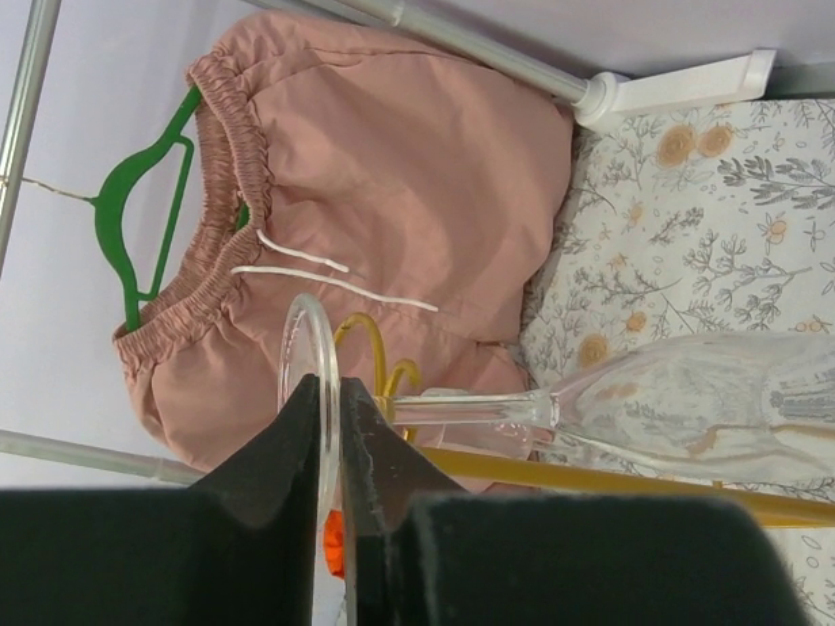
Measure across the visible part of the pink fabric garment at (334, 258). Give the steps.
Actual size ≈ 34.9 cm
Edge pixels: (196, 230), (520, 297)
Size in the image = sqrt((520 - 196)^2 + (297 - 230)^2) = 331 px
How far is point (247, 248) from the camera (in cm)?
52.7
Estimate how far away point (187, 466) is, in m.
0.591
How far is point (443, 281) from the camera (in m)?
0.587
